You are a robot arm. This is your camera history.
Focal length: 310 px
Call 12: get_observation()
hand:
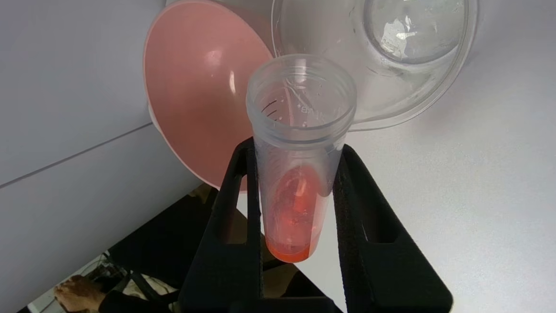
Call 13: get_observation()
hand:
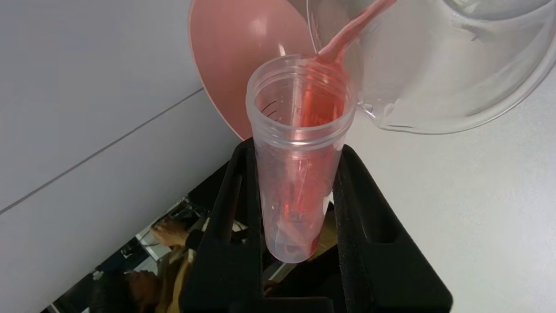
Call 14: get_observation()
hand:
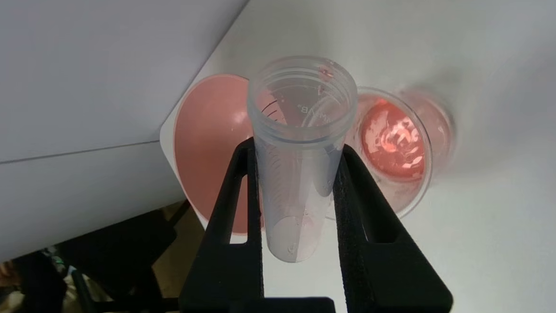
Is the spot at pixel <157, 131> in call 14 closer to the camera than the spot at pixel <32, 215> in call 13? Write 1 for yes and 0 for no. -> 0
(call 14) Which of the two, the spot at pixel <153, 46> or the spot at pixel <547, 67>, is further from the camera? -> spot at pixel <153, 46>
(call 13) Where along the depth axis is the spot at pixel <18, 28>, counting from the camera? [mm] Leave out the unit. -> 204
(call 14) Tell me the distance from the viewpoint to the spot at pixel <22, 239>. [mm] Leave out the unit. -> 489
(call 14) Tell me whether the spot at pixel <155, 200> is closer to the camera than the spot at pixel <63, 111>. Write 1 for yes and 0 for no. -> 0
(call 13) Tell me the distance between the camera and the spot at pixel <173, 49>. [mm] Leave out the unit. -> 340
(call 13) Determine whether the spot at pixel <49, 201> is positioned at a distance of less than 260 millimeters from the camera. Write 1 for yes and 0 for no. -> 0
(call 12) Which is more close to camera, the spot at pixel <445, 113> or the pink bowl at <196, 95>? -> spot at pixel <445, 113>
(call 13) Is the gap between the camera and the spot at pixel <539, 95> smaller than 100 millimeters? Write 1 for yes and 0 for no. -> 0
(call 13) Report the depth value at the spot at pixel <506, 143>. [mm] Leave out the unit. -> 212
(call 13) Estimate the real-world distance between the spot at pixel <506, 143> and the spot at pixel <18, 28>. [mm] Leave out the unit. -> 342
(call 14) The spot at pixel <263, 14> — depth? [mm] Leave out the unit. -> 323
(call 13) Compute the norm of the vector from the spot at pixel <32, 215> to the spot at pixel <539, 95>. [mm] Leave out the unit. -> 471
